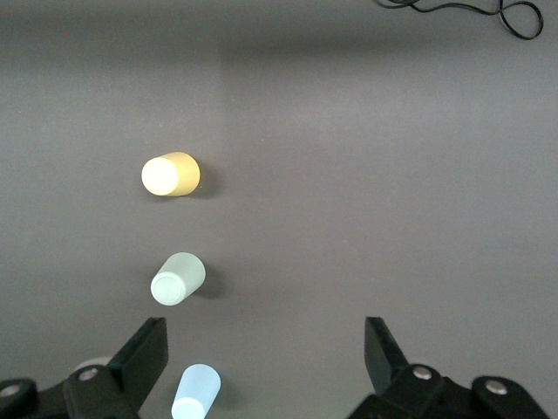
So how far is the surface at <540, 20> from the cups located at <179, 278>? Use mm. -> 706 millimetres
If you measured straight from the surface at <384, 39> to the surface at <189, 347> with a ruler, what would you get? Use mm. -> 645 millimetres
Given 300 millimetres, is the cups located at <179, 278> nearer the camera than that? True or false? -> false
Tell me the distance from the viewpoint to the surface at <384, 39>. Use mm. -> 546 millimetres
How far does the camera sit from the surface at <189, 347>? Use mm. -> 638 millimetres
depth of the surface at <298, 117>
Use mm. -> 568 millimetres
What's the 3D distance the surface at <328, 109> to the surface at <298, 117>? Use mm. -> 51 millimetres
